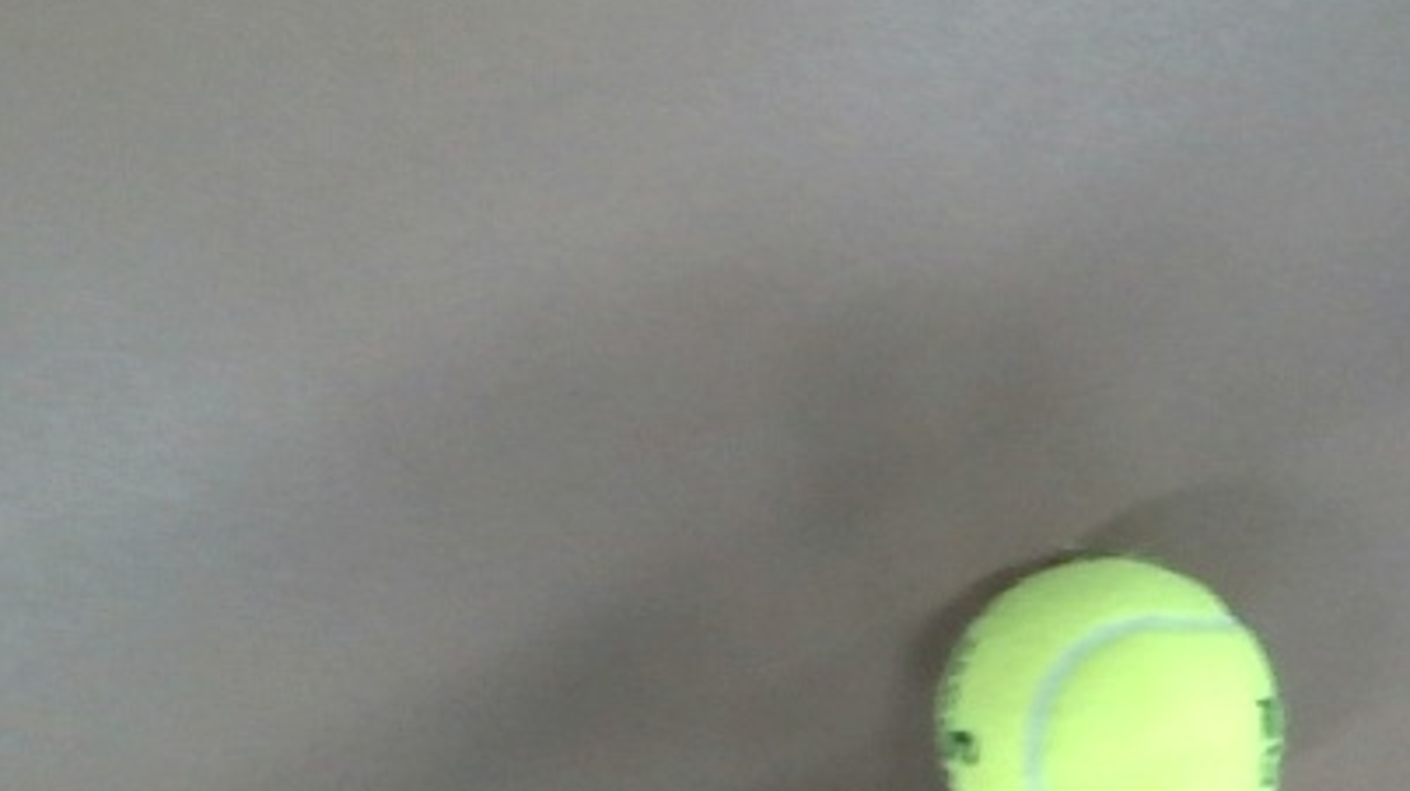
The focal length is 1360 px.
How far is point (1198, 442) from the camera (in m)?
0.29
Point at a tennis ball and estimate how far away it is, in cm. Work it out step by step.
Position in the image: (1107, 691)
Endpoints: (939, 733), (1282, 733)
Span in pixels = 1282 - 939 = 343 px
Real span ≈ 6.6 cm
Distance = focal length × real span / span in pixels = 1360 × 6.6 / 343 = 26.2 cm
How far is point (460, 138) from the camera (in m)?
0.28
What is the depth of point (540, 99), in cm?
27.7
